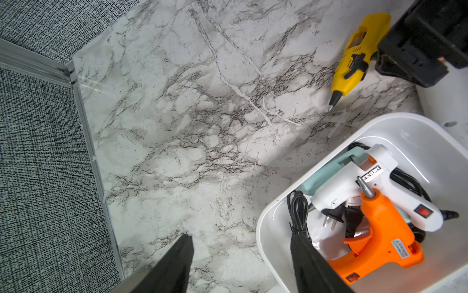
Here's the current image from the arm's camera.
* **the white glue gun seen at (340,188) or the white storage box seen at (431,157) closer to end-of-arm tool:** The white glue gun.
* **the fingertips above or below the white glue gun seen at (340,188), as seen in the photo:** Below.
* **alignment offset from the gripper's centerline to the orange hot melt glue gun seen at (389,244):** 16.7 cm right, then 8.3 cm down.
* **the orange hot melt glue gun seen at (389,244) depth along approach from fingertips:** 5.5 cm.
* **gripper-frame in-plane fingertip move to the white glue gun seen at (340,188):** 12.1 cm right, then 4.1 cm down.
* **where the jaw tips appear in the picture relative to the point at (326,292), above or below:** Above.
